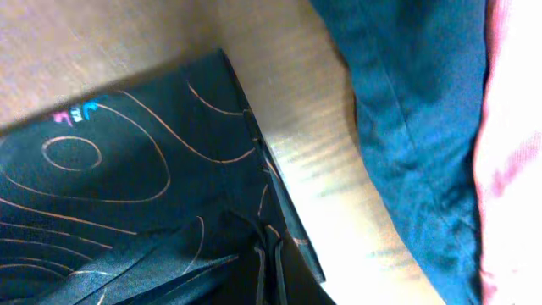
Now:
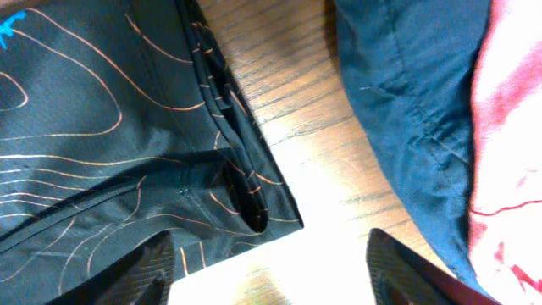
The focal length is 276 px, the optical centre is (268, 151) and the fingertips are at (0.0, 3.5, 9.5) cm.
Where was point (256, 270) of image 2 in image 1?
out of view
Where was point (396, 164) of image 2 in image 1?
[410, 227]
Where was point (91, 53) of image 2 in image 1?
[154, 122]
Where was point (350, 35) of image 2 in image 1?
[369, 122]
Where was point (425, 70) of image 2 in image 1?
[432, 150]
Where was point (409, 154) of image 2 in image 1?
[421, 218]
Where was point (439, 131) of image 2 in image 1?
[446, 199]
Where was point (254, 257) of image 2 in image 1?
out of view
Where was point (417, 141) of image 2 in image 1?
[428, 207]
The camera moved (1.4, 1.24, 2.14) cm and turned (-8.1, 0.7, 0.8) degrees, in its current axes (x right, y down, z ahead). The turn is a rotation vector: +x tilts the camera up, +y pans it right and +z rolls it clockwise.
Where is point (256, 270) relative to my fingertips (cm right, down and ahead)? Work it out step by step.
Same point in image 1: out of view, so can't triangulate
Depth ≈ 19.1 cm
Right of the camera = (x - centre x) · depth / focal length = (256 - 268) · 19.1 / 276 = -0.8 cm
Down from the camera = (y - centre y) · depth / focal length = (270 - 151) · 19.1 / 276 = 8.2 cm
From the fingertips = (right, down, depth) - fingertips = (-0.8, 8.2, 19.1) - (0.0, 3.5, 9.5) = (-0.8, 4.7, 9.6) cm
Is that point where the fingertips would close? no
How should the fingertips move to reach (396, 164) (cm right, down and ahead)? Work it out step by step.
Same point in image 1: (410, 227)
Lens distortion: small
Corrected for the turn = (410, 227) rotated by (8.1, -0.7, -0.8) degrees = (403, 184)
Disparity in y = 184 - 164 = 20 px
Pixels from centre = 184 - 151 = 33 px
Depth = (focal length · move down - pixels from centre · move ahead) / disparity = (276 · 1.24 - 33 · 2.14) / 20 = (342.24 - 70.62) / 20 = 271.62 / 20 = 13.6 cm
Right of the camera = (x - centre x) · depth / focal length = (396 - 268) · 13.6 / 276 = 6.3 cm
Down from the camera = (y - centre y) · depth / focal length = (164 - 151) · 13.6 / 276 = 0.6 cm
From the fingertips = (right, down, depth) - fingertips = (6.3, 0.6, 13.6) - (0.0, 3.5, 9.5) = (6.3, -2.9, 4.1) cm
Is that point where the fingertips would close? no
